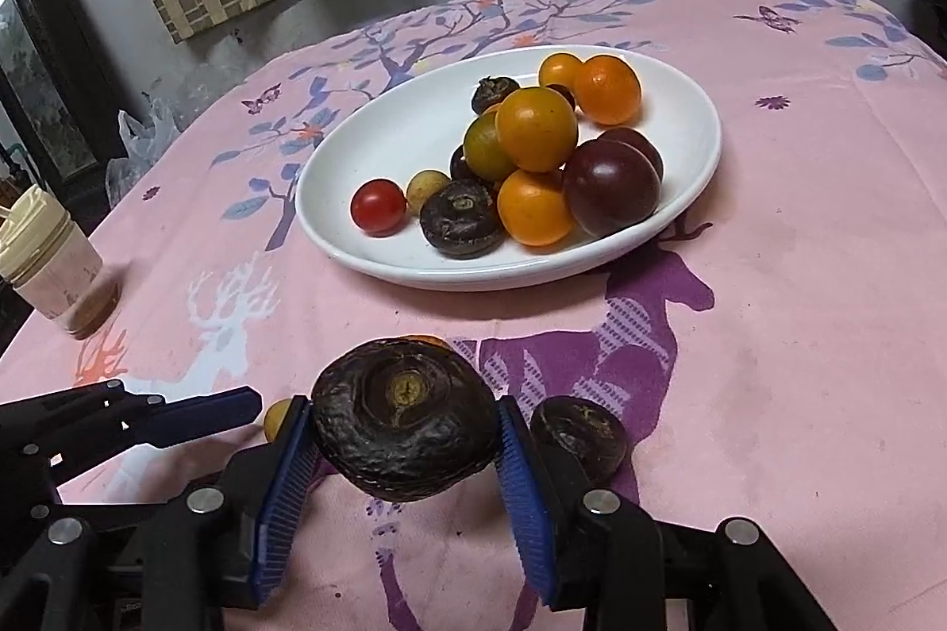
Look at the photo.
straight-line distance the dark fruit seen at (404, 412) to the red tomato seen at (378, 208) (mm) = 171
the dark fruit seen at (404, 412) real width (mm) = 42
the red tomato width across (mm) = 32
